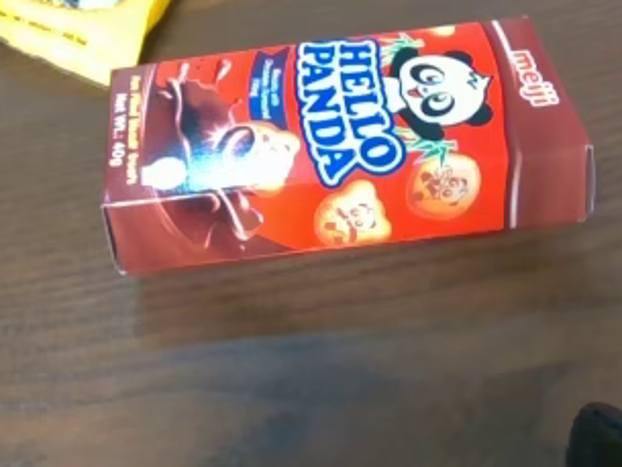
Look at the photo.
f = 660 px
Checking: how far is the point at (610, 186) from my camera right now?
23.3 cm

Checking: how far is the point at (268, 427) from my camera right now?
19.3 cm

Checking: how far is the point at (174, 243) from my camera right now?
19.3 cm

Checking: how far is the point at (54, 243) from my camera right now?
22.8 cm

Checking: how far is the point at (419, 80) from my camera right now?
20.7 cm

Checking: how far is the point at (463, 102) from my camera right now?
20.1 cm

